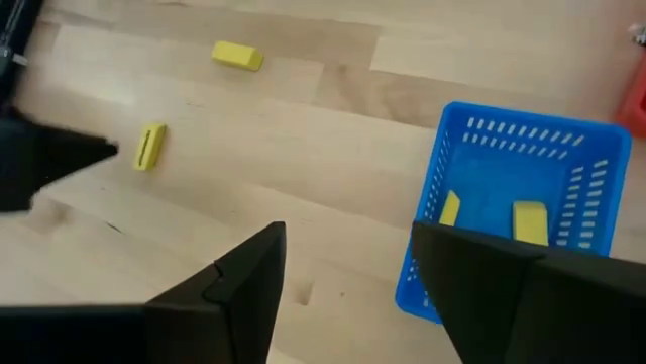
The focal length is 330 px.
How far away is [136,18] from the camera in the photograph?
1.395 feet

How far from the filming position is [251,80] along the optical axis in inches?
14.00

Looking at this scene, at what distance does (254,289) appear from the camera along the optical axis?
0.07 meters

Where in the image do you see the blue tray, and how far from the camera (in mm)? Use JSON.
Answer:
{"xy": [487, 192], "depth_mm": 268}

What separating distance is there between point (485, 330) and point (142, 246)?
37.4 cm

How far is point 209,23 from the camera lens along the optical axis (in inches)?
15.24

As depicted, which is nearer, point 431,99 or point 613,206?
point 613,206

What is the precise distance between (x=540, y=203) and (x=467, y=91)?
0.362 feet

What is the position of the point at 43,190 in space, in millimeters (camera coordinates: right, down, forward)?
(-360, 13, 421)

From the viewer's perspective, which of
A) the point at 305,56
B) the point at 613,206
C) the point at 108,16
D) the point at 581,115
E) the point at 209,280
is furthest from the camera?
the point at 108,16

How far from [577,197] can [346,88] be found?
209 millimetres

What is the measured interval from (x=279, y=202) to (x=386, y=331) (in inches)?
5.88

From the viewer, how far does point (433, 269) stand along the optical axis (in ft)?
0.30

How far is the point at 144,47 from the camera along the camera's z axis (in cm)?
41.2

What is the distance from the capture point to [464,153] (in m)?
0.28

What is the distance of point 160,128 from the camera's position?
1.227ft

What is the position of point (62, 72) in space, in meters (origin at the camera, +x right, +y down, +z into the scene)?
(-0.360, -0.150, 0.450)

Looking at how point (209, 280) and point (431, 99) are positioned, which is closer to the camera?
point (209, 280)
